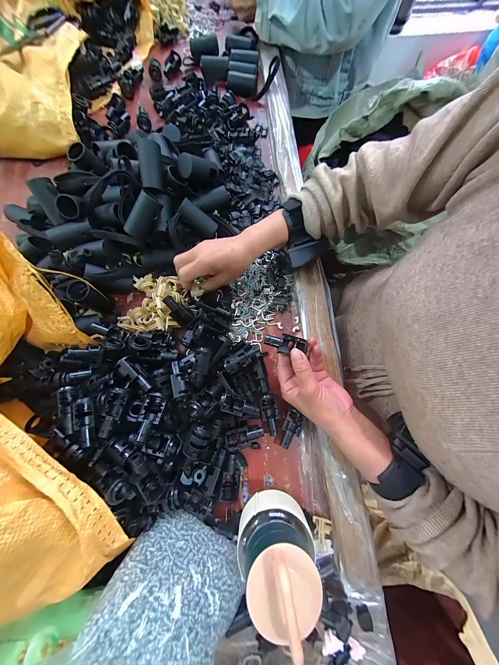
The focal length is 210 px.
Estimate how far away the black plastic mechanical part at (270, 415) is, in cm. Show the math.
Endpoints: (267, 393), (273, 436)
Real span ≈ 6.0 cm
Span in pixels = √((273 − 267)² + (436 − 393)²) = 43 px
Depth = focal length × real span / span in pixels = 210 × 6.0 / 43 = 29.3 cm
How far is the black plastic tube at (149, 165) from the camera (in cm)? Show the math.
Endpoints: (148, 138), (153, 191)
Real span ≈ 7.7 cm
Span in pixels = √((153 − 148)² + (191 − 138)²) = 53 px
Depth = focal length × real span / span in pixels = 210 × 7.7 / 53 = 30.5 cm
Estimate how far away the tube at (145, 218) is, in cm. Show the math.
Endpoints: (152, 196), (132, 237)
Real span ≈ 6.6 cm
Span in pixels = √((152 − 132)² + (237 − 196)²) = 46 px
Depth = focal length × real span / span in pixels = 210 × 6.6 / 46 = 30.1 cm
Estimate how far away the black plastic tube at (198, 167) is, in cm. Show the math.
Endpoints: (177, 163), (219, 176)
Real span ≈ 6.9 cm
Span in pixels = √((219 − 177)² + (176 − 163)²) = 44 px
Depth = focal length × real span / span in pixels = 210 × 6.9 / 44 = 32.9 cm
